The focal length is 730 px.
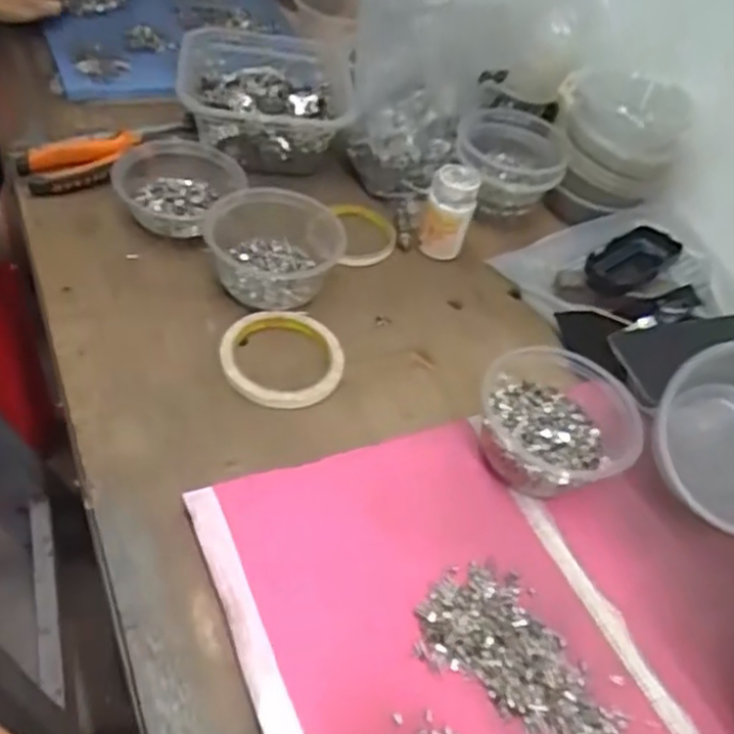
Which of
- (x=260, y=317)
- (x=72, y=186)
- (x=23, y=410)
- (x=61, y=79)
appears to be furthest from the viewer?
(x=23, y=410)

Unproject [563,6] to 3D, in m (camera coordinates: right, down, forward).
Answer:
(0.211, -0.386, 0.786)

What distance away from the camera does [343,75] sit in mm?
853

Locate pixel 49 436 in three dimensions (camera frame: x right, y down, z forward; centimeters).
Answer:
(-58.6, 12.7, 135.4)

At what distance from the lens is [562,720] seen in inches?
17.02

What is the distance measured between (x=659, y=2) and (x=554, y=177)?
30.9cm

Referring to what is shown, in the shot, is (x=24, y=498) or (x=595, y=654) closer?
(x=595, y=654)

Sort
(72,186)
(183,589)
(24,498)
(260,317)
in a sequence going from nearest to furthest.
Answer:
(183,589) → (260,317) → (72,186) → (24,498)

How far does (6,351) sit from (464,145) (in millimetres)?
937

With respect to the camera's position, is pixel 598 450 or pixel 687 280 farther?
pixel 687 280

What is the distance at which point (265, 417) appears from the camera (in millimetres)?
556

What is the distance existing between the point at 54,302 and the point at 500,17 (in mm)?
521

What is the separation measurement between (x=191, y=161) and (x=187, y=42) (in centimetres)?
16.3

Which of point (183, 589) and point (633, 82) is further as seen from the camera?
point (633, 82)

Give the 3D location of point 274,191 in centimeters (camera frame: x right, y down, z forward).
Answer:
(-8.1, -15.3, 63.9)

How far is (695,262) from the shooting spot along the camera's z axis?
2.355 ft

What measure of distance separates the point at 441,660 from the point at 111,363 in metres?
0.329

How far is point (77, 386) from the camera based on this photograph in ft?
1.797

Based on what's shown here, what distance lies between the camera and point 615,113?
738mm

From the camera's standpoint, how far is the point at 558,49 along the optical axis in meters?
0.816

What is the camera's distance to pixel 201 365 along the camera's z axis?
22.84 inches

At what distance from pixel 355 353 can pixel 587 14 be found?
48.6cm

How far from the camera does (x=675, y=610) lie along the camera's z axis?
0.501 metres
